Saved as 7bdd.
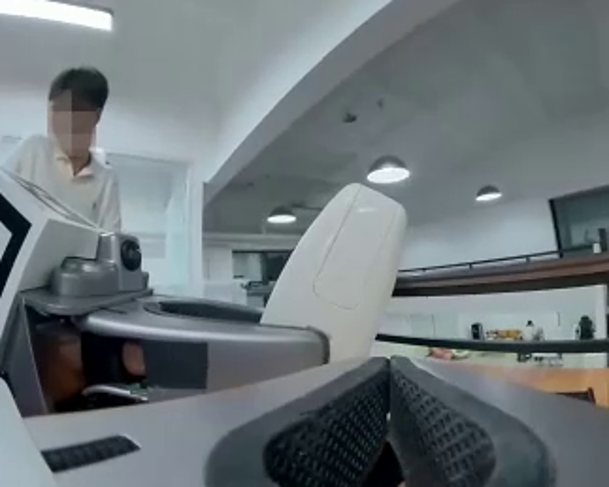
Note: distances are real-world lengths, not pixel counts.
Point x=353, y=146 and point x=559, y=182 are 4.34m apart.
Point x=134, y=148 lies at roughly 3.33m from the camera.
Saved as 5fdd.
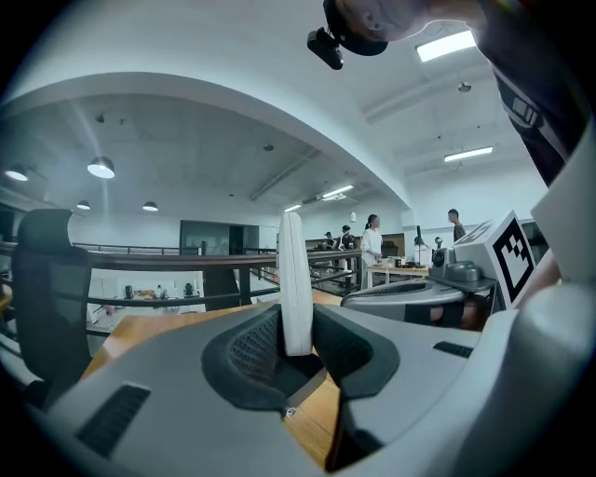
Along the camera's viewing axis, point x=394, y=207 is 4.80m out.
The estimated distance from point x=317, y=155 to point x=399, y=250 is 4.42m.
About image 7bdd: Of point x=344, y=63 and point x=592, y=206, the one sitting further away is point x=592, y=206.
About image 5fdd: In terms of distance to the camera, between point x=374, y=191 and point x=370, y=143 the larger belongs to point x=374, y=191.
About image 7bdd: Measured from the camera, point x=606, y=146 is 3.23m away.
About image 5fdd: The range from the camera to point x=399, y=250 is 4.62m.
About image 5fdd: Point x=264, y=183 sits 5.12m from the camera.
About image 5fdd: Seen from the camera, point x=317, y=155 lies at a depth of 3.55m.
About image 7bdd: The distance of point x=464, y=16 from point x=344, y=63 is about 1.98m.
